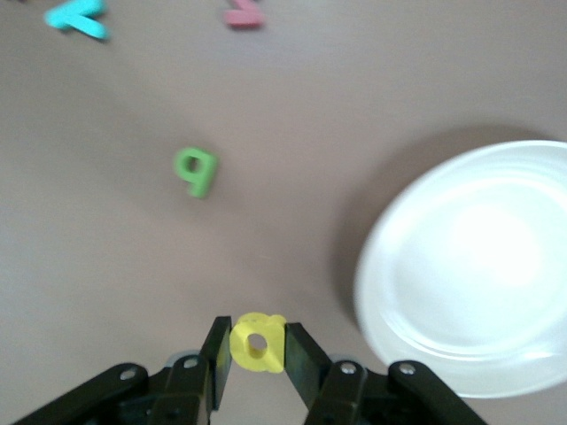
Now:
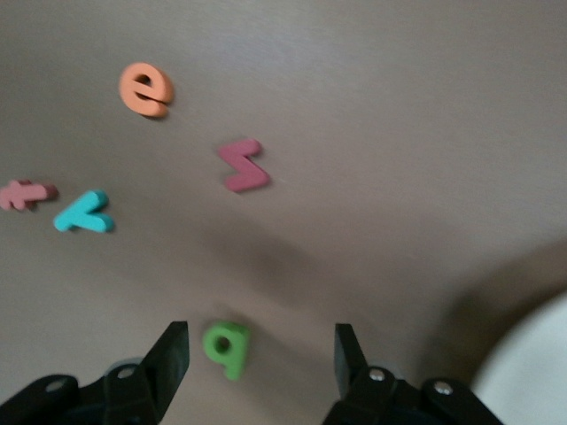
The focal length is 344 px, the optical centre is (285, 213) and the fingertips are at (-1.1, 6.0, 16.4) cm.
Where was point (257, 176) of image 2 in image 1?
[255, 15]
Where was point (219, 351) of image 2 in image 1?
[187, 169]
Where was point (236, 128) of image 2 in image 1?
out of view
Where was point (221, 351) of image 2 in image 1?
[190, 171]
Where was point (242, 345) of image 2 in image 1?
[208, 166]
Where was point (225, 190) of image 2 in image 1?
[221, 30]
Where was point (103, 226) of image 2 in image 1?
[99, 32]
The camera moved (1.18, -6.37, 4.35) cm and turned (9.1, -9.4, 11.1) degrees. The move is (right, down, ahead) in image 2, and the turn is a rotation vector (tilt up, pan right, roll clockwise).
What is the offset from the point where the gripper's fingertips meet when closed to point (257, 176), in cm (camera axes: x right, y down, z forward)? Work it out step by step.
Same point in image 1: (255, 15)
Lens distortion: small
Corrected for the turn = (255, 15) rotated by (-9.1, 9.4, -11.1) degrees = (282, 87)
Shift in y = 87 - 176 = -89 px
Pixels from centre = 87 - 213 = -126 px
Depth = (focal length * move down - pixels from centre * move ahead) / shift = (344 * (-6.37) - (-126) * 4.35) / (-89) = (-2191.28 - (-548.1)) / (-89) = -1643.18 / (-89) = 18.5 cm
Right of the camera = (x - centre x) * depth / focal length = (257 - 285) * 18.5 / 344 = -1.5 cm
Down from the camera = (y - centre y) * depth / focal length = (176 - 213) * 18.5 / 344 = -2.0 cm
Offset = (right, down, depth) - fingertips = (-1.5, -2.0, 18.5) - (-1.1, 6.0, 16.4) = (-0.4, -8.0, 2.1) cm
If I closed now, would that point be between the fingertips? no
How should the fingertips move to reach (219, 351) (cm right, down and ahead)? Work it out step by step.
Same point in image 1: (187, 169)
Lens distortion: small
Corrected for the turn = (187, 169) rotated by (-9.1, 9.4, -11.1) degrees = (245, 238)
Shift in y = 238 - 351 = -113 px
Pixels from centre = 238 - 213 = 25 px
Depth = (focal length * move down - pixels from centre * move ahead) / shift = (344 * (-6.37) - 25 * 4.35) / (-113) = (-2191.28 - 108.75) / (-113) = -2300.03 / (-113) = 20.4 cm
Right of the camera = (x - centre x) * depth / focal length = (219 - 285) * 20.4 / 344 = -3.9 cm
Down from the camera = (y - centre y) * depth / focal length = (351 - 213) * 20.4 / 344 = 8.2 cm
Offset = (right, down, depth) - fingertips = (-3.9, 8.2, 20.4) - (-1.1, 6.0, 16.4) = (-2.8, 2.2, 4.0) cm
If I closed now, would that point be between the fingertips? no
